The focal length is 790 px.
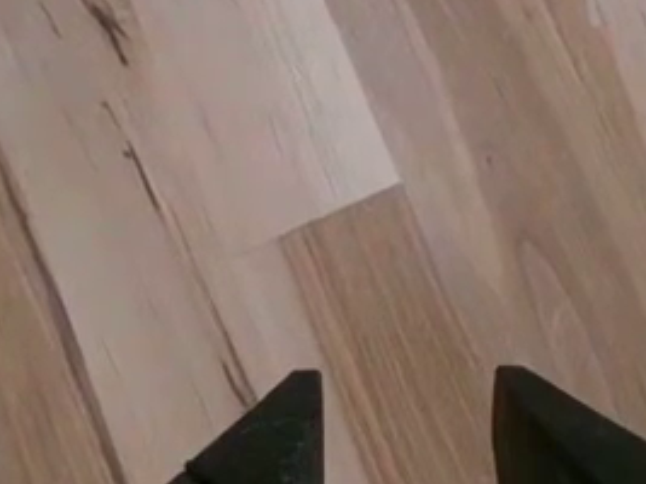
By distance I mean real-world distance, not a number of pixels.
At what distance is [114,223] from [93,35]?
0.048 m

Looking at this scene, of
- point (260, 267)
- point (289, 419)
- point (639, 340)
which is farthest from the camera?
point (260, 267)

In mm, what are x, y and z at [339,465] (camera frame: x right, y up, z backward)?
(4, -50, -175)

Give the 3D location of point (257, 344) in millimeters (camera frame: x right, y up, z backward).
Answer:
(-15, -24, -182)

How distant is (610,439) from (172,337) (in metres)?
0.125

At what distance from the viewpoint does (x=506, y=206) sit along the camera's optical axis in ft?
0.561

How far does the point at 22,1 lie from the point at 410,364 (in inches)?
5.30

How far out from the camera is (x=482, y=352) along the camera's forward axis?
17.0cm

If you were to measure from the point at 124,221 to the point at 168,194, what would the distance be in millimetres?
13

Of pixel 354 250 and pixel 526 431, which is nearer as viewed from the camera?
pixel 526 431

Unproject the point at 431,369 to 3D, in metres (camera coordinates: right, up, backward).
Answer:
(0.024, -0.028, -0.172)

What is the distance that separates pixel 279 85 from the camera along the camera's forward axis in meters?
0.186

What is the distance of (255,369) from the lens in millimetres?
182

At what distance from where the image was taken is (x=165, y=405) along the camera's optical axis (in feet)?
0.610

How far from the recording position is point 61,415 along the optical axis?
192 millimetres

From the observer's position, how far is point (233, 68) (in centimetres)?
18.9

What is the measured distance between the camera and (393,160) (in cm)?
17.8

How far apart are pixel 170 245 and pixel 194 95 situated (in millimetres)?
37

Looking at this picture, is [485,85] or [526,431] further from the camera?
[485,85]

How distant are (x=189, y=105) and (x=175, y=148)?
11 millimetres

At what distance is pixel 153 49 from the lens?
19.5 centimetres

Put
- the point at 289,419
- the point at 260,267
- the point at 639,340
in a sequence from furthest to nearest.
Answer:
the point at 260,267, the point at 639,340, the point at 289,419
